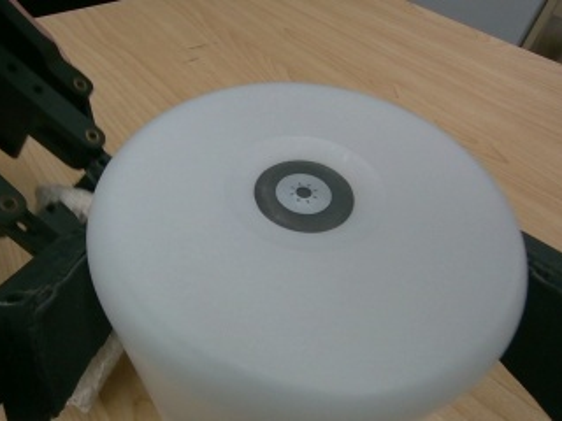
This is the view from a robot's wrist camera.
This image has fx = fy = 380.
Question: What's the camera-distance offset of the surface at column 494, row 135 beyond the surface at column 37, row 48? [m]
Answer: 0.172 meters

